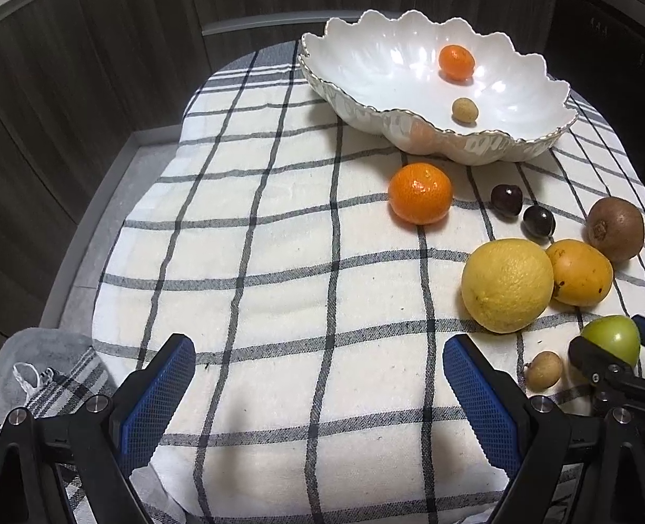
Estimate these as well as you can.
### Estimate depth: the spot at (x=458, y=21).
32 centimetres.

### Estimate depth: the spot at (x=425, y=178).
21 centimetres.

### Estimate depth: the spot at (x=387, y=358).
18 centimetres.

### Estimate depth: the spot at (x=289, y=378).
18 centimetres.

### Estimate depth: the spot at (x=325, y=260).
22 centimetres.

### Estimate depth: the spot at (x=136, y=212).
25 centimetres.

